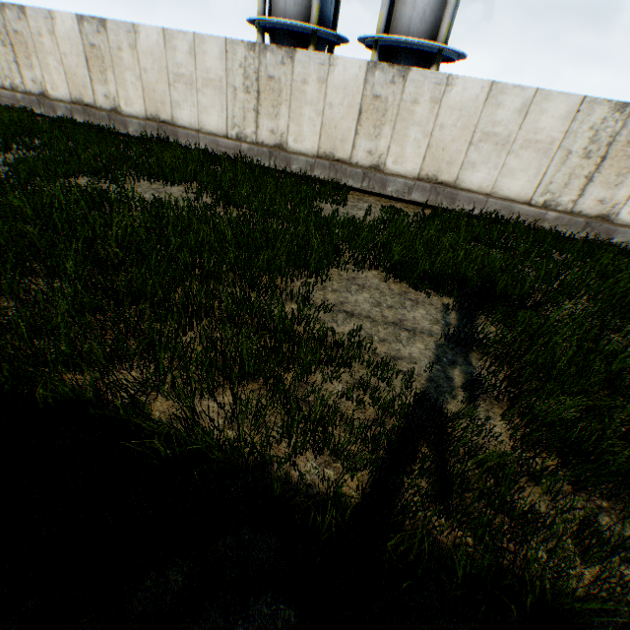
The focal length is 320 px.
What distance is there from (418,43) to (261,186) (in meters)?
10.4

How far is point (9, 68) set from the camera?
13453mm

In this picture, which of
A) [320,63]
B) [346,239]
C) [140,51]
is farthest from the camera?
[140,51]

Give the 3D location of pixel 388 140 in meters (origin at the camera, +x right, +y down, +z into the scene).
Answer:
(2.46, -5.87, 10.58)

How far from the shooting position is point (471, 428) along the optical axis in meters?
3.41

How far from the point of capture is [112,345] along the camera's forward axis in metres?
3.26

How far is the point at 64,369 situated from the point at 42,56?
54.8 feet

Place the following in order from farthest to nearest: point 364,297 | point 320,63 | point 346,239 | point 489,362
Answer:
point 320,63
point 346,239
point 364,297
point 489,362

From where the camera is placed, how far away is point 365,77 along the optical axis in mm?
9891

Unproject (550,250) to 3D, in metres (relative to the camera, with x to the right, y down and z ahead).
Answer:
(6.79, -1.86, 9.08)

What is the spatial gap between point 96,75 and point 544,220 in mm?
17526

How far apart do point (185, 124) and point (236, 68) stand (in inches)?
119

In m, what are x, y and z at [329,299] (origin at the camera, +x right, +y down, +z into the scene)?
(0.24, -0.26, 5.31)

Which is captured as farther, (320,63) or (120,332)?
(320,63)

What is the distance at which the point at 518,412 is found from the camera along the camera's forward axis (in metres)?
3.47

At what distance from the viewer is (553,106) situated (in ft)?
29.3

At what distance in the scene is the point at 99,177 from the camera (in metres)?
8.20

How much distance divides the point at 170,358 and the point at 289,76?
10921mm

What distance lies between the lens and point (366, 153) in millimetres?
10977

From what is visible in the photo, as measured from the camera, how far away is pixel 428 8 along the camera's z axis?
1309cm

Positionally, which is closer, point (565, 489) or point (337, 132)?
point (565, 489)

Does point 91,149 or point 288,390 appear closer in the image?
point 288,390

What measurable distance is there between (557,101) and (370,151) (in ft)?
17.5
